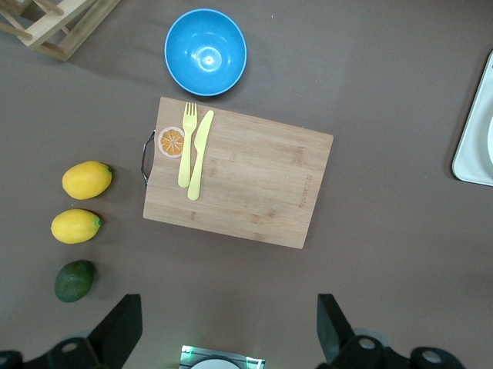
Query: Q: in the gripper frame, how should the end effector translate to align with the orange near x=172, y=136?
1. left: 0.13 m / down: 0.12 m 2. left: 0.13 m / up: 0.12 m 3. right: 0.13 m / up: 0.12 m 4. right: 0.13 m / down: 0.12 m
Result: 2
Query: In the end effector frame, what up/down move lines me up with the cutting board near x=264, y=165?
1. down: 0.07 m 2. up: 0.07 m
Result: 2
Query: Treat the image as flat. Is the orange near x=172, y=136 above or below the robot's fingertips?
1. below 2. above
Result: 2
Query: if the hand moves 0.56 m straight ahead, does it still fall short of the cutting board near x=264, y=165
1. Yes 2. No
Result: 2
